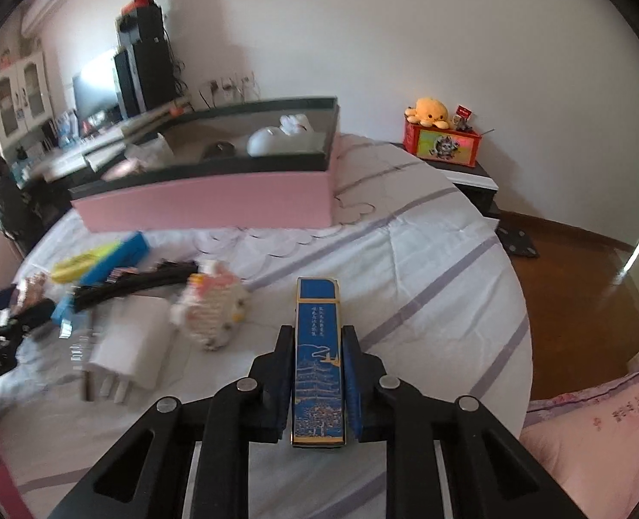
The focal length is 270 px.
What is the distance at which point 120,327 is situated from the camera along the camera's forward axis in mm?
111

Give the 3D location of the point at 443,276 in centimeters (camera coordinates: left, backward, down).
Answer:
(-7.7, -15.1, 1.0)

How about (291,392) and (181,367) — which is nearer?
(291,392)

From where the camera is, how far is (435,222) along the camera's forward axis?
19.1 centimetres

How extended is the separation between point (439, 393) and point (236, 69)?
140.4 cm

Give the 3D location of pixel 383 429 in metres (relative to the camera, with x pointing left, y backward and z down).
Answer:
(-0.018, -0.061, 0.047)

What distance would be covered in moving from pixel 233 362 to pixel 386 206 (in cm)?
16.2

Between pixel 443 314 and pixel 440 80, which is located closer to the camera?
pixel 443 314

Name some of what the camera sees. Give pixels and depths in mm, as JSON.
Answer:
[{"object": "blue box", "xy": [317, 361], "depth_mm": 93}]

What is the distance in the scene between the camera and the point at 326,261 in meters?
0.166

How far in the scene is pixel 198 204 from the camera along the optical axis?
0.186m

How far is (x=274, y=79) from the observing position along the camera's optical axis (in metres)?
1.031

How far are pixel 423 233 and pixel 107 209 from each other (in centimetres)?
28.3

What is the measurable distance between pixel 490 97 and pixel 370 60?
616 millimetres

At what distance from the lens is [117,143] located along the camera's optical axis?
744mm

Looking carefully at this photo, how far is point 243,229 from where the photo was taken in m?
0.196

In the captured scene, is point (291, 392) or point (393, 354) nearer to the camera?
point (291, 392)

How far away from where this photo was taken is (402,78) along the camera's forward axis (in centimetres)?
96.1
